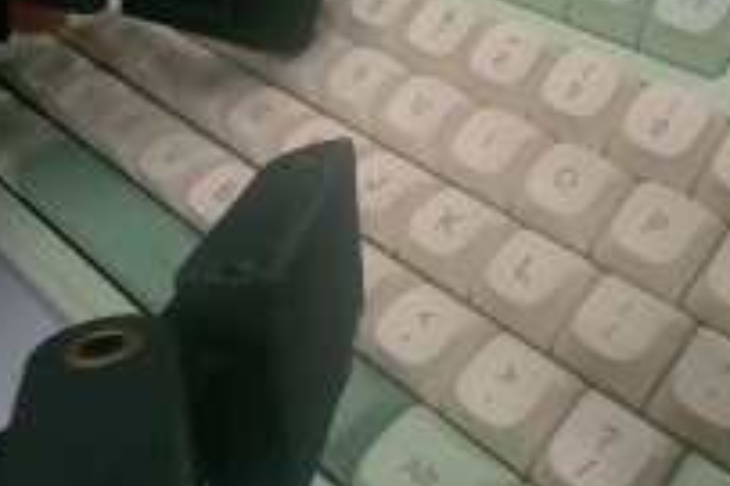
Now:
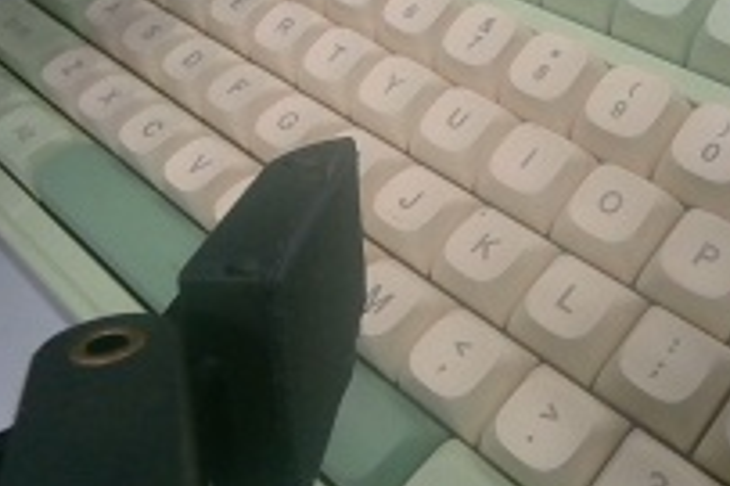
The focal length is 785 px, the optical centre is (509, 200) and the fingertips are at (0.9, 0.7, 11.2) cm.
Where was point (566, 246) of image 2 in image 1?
[525, 222]
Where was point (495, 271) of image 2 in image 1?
[457, 245]
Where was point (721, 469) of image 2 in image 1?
[670, 422]
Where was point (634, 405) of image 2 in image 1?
[588, 365]
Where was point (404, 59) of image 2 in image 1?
[371, 50]
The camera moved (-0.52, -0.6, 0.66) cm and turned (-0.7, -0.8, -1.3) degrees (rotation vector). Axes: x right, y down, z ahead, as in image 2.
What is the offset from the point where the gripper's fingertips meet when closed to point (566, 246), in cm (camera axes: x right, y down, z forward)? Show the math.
Same point in image 1: (525, 222)
Lens distortion: small
Without the rotation = (525, 222) rotated by (0.7, 0.8, 1.3) degrees = (536, 213)
Shift in y = 213 - 246 = -33 px
Pixels from centre = 213 - 200 = 13 px
Depth = (focal length * move down - pixels from centre * move ahead) / shift = (785 * (-0.6) - 13 * 0.66) / (-33) = (-471 - 8.58) / (-33) = -479.58 / (-33) = 14.5 cm
Right of the camera = (x - centre x) * depth / focal length = (566 - 509) * 14.5 / 785 = 1.1 cm
Down from the camera = (y - centre y) * depth / focal length = (246 - 200) * 14.5 / 785 = 0.8 cm
Offset = (right, down, depth) - fingertips = (1.1, 0.8, 14.5) - (0.9, 0.7, 11.2) = (0.2, 0.1, 3.3) cm
Between the fingers? no
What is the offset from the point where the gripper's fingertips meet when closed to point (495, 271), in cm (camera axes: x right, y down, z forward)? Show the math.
Same point in image 1: (457, 245)
Lens distortion: small
Without the rotation = (457, 245) rotated by (0.7, 0.8, 1.3) degrees = (467, 234)
Shift in y = 234 - 271 = -37 px
Pixels from centre = 234 - 200 = 34 px
Depth = (focal length * move down - pixels from centre * move ahead) / shift = (785 * (-0.6) - 34 * 0.66) / (-37) = (-471 - 22.44) / (-37) = -493.44 / (-37) = 13.3 cm
Right of the camera = (x - centre x) * depth / focal length = (495 - 509) * 13.3 / 785 = -0.2 cm
Down from the camera = (y - centre y) * depth / focal length = (271 - 200) * 13.3 / 785 = 1.2 cm
Offset = (right, down, depth) - fingertips = (-0.2, 1.2, 13.3) - (0.9, 0.7, 11.2) = (-1.1, 0.5, 2.1) cm
Between the fingers? no
